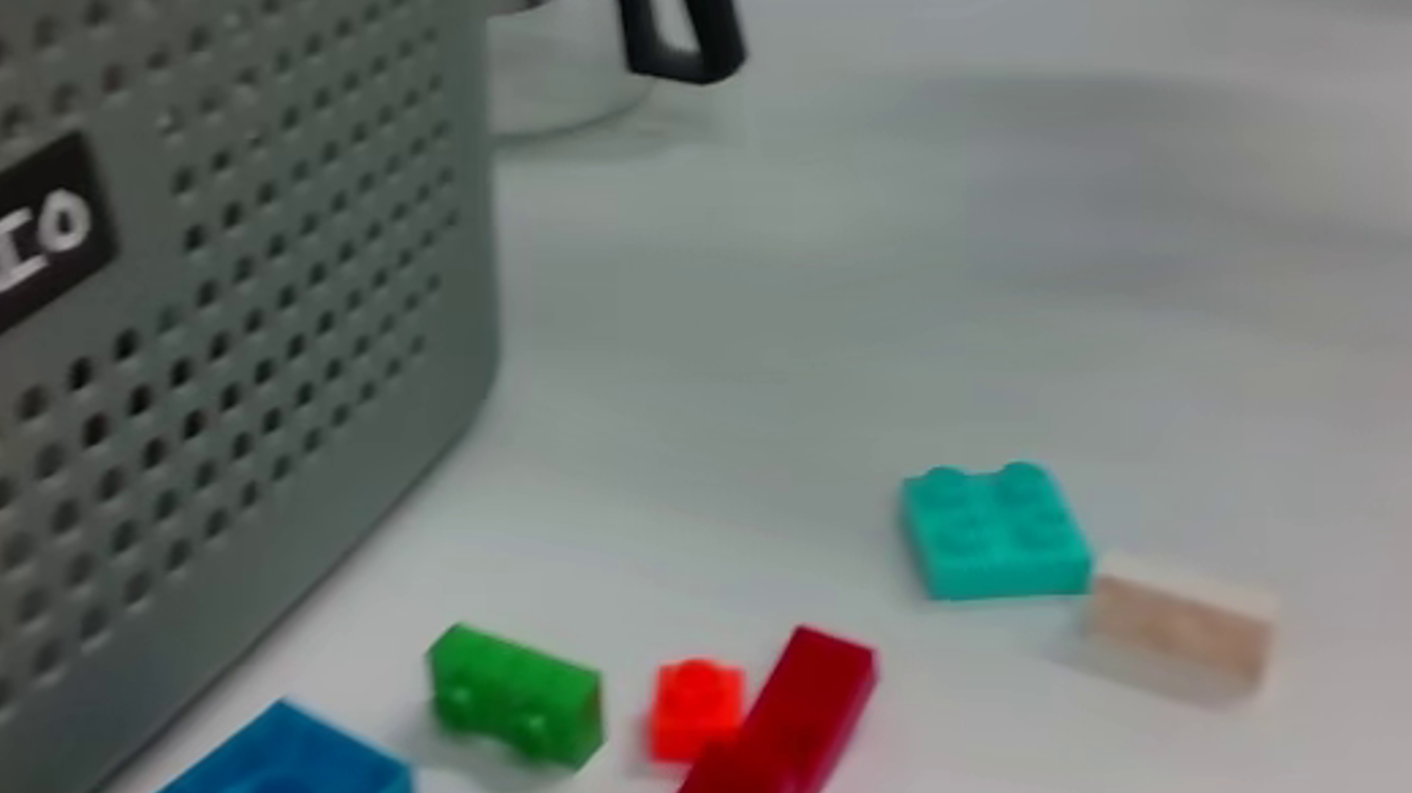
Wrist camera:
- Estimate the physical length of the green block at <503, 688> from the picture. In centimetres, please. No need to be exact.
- Maybe 3 centimetres.
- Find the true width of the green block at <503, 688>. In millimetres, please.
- Something like 16 millimetres.
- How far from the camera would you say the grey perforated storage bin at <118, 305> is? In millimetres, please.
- 262 millimetres from the camera.
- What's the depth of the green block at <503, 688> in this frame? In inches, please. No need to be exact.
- 11 inches.
